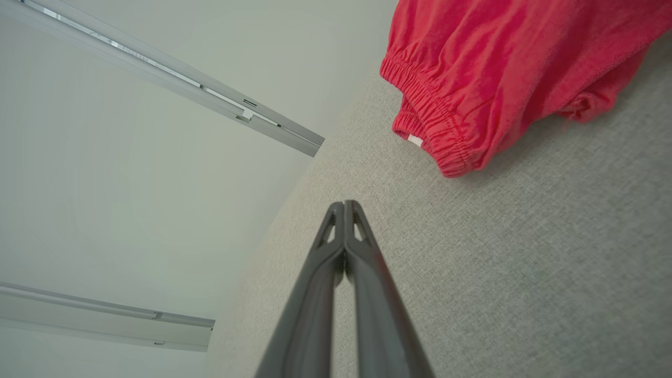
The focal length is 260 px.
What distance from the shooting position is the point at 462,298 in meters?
0.149

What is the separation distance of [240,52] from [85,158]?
1.696 feet

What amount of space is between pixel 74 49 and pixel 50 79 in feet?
0.326

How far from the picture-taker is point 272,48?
2.078 ft

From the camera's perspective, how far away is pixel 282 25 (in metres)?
0.610

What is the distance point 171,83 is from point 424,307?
72.9cm

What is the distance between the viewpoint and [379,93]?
322 mm

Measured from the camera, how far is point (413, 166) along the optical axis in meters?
0.216

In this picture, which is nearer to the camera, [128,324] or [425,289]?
[425,289]

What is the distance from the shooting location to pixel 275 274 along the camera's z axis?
389mm

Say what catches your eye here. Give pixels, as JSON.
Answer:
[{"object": "garment", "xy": [503, 68]}]

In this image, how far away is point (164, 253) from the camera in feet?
3.061

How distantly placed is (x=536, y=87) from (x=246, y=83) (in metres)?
0.678

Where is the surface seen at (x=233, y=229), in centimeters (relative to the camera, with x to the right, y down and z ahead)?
(-35.9, 14.5, 93.1)

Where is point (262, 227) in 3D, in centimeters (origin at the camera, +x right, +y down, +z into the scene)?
(-25.8, 14.0, 94.6)

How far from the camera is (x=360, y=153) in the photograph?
304 mm

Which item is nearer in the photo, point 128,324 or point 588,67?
point 588,67

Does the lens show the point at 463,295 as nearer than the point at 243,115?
Yes
